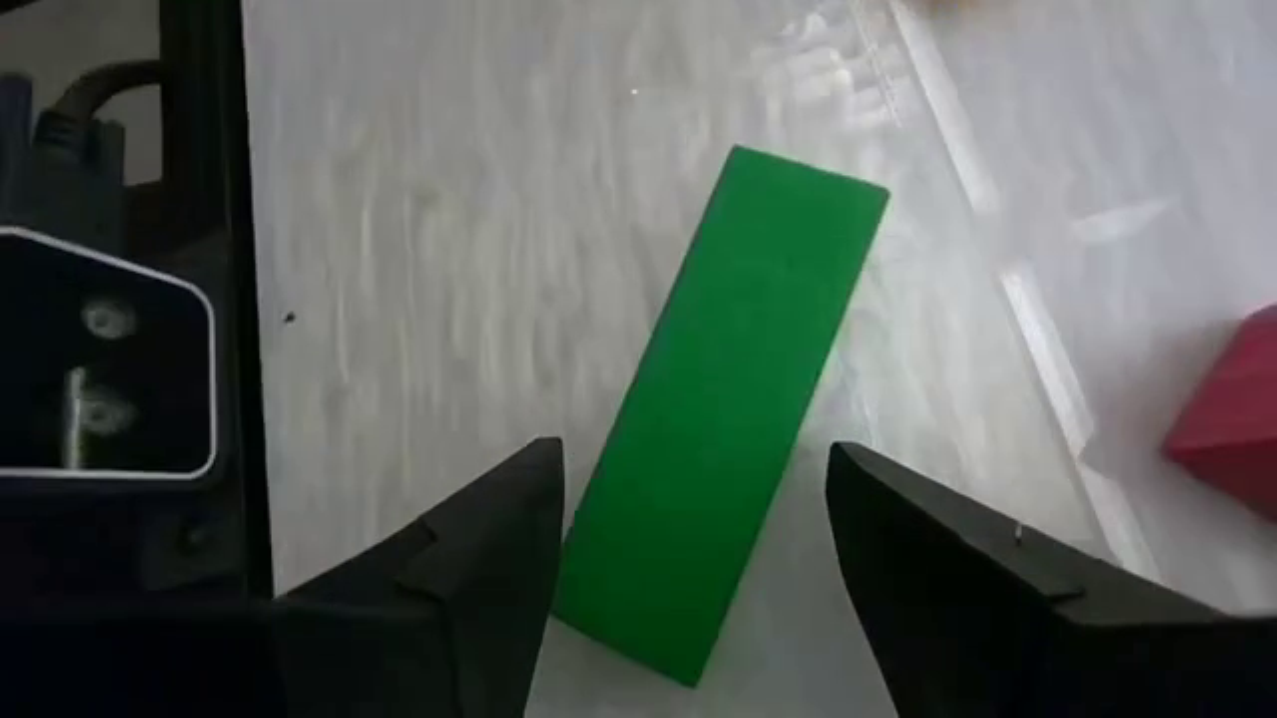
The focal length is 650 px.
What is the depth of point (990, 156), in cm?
12.5
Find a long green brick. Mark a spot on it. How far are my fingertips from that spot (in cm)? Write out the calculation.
Where the fingertips would meet: at (701, 469), depth ~ 10.9 cm
Long green brick: at (723, 407), depth ~ 11.1 cm
Forward = object depth - fingertip depth = 11.1 - 10.9 = 0.2 cm
Right of the fingertips ~ 0.4 cm
Down from the fingertips ~ -1.0 cm
Total distance = sqrt(forward**2 + right**2 + down**2) = sqrt(0.2**2 + 0.4**2 + (-1.0)**2) = 1.1 cm
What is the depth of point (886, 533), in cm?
8.7
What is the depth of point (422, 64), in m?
0.16
